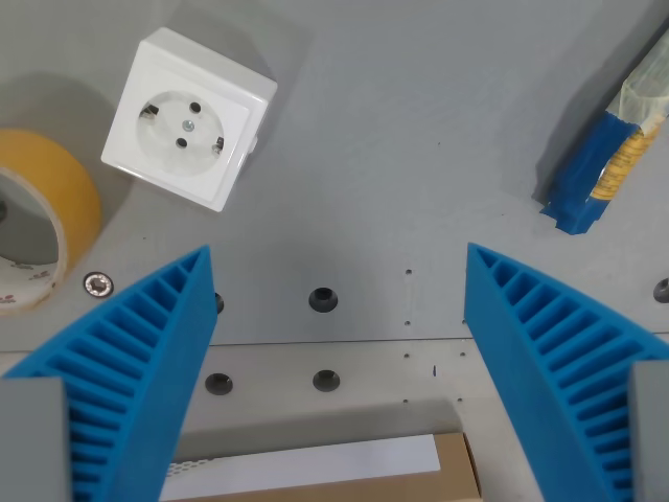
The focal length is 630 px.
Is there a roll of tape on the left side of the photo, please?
Yes, there is a yellow roll of tape at the left edge.
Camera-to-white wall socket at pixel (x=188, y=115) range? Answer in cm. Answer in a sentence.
The camera sees the white wall socket at pixel (x=188, y=115) at a depth of 30.6 cm.
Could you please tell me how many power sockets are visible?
One power socket
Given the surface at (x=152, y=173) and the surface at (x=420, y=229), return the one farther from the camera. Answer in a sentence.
Comparing the surface at (x=420, y=229) and the surface at (x=152, y=173), the more distant object is the surface at (x=420, y=229).
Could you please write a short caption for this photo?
A robot gripper with blue fingers hovers over a grey work surface with several items on it.
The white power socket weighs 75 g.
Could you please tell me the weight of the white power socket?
75 g
